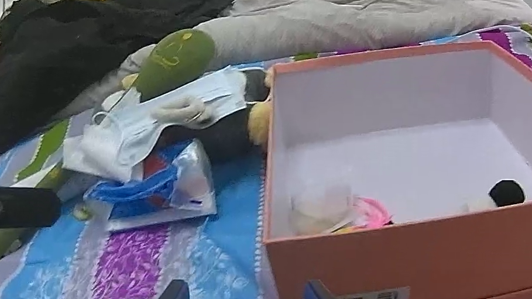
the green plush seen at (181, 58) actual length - 5 inches
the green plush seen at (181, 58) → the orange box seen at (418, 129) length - 13 inches
